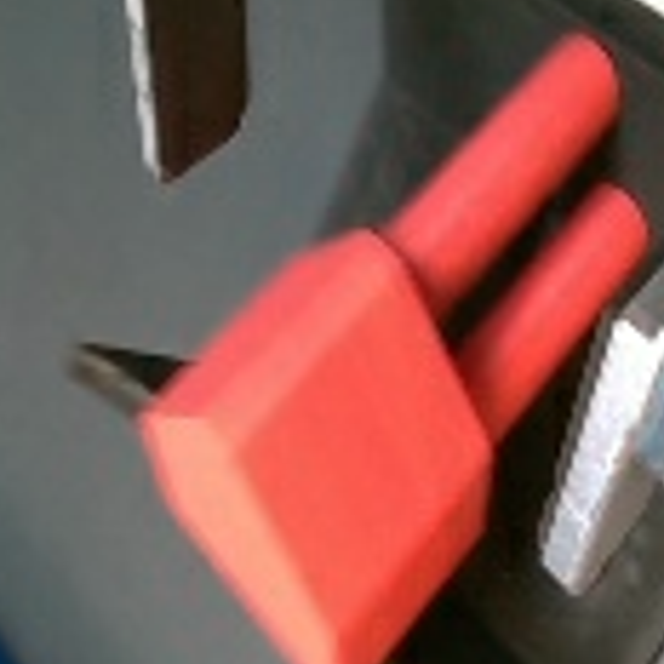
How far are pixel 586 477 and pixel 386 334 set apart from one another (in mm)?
44

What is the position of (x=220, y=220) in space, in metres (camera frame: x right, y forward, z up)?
(-0.034, 0.276, 0.025)

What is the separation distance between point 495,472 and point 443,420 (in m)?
0.07

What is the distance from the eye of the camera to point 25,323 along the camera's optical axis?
31.8cm

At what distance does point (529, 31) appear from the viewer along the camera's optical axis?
0.646 feet

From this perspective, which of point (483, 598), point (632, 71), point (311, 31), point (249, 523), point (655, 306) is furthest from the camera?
point (311, 31)

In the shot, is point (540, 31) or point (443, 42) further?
point (443, 42)

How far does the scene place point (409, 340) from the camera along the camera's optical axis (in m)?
0.16

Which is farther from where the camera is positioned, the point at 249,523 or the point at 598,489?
the point at 249,523

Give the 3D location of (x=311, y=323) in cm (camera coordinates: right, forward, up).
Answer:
(-0.3, 15.0, 0.1)

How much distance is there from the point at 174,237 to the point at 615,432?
0.19 m

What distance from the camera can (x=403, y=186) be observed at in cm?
23.7

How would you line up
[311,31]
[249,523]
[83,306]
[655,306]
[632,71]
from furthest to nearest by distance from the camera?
[83,306] → [311,31] → [632,71] → [249,523] → [655,306]

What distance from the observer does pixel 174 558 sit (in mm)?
276

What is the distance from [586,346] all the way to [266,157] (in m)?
0.11

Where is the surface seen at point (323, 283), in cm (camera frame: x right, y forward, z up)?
(-0.2, 15.5, 0.6)

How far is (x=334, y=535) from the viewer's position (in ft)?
0.48

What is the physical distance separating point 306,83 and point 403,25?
44 millimetres

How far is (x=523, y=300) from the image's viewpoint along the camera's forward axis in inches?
7.36

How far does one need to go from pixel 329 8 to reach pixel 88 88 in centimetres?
9.4

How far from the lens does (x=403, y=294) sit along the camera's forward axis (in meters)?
0.15

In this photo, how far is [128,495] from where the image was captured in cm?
28.8

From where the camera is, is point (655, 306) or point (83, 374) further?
point (83, 374)
